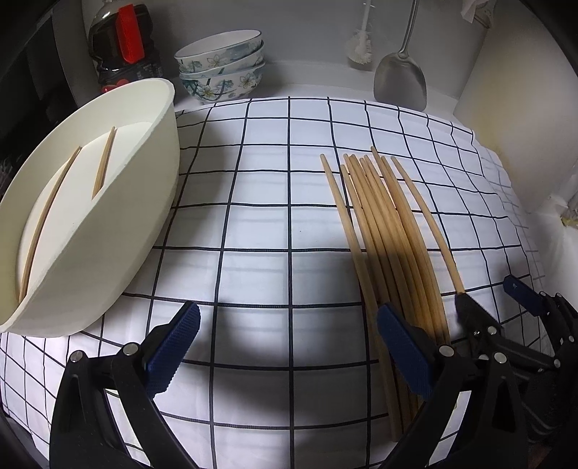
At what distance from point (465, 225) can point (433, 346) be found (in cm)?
16.6

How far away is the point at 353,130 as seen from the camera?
8.59 inches

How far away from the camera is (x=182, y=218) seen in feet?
0.527

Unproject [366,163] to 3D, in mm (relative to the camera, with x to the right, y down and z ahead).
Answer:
(76, -76, 198)

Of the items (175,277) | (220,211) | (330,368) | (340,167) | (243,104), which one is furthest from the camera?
(243,104)

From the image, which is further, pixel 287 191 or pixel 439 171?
pixel 439 171

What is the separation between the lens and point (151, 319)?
0.121m

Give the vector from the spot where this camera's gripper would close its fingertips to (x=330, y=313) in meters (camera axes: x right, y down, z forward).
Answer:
(0.026, 0.010, 0.001)

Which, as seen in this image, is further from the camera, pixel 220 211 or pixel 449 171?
pixel 449 171

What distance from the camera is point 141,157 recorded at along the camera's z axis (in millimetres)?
91

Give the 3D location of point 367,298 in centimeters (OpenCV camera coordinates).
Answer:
(5.1, 3.7, 13.5)

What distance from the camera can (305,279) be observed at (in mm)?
141

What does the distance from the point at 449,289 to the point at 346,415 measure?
0.121 meters

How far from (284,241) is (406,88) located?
0.926ft

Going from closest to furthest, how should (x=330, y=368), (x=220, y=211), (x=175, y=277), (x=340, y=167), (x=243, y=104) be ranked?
(x=330, y=368) → (x=175, y=277) → (x=220, y=211) → (x=340, y=167) → (x=243, y=104)

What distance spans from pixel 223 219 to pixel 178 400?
13.2 cm

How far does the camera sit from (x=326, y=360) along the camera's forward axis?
116 mm

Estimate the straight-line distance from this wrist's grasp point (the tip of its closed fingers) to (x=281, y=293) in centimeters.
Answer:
0.8

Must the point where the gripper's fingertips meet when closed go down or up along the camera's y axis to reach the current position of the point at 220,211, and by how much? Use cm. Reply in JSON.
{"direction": "up", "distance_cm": 5.8}

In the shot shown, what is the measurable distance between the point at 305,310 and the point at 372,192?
0.115 m

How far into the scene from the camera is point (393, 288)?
13.7cm

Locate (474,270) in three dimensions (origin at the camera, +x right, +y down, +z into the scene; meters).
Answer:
(0.166, 0.026, 0.147)

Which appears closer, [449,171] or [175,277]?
[175,277]

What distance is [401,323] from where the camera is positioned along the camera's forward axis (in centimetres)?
8.4

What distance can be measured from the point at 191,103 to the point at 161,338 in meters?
0.330

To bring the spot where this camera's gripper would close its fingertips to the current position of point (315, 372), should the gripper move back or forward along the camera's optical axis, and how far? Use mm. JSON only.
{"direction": "back", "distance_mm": 18}

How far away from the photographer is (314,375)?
0.367ft
